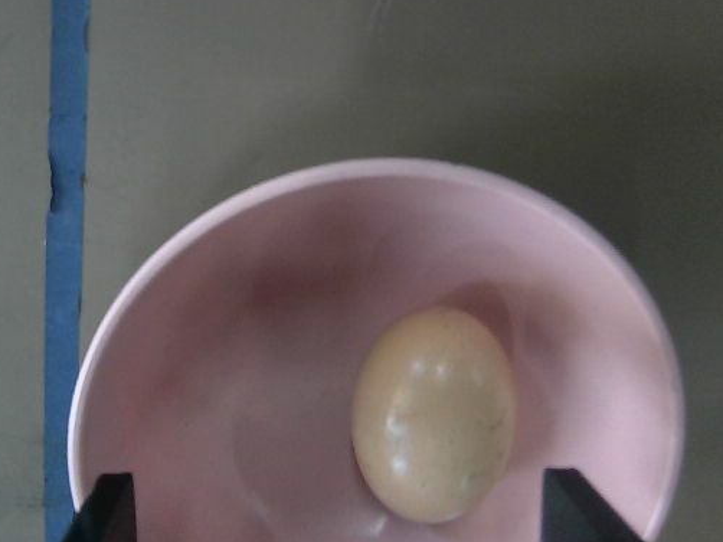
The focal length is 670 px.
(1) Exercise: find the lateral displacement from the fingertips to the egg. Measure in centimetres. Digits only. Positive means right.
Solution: +2.6
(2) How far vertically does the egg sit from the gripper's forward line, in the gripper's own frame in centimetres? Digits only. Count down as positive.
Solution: -1.7
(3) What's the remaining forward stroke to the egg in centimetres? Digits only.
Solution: 1.0
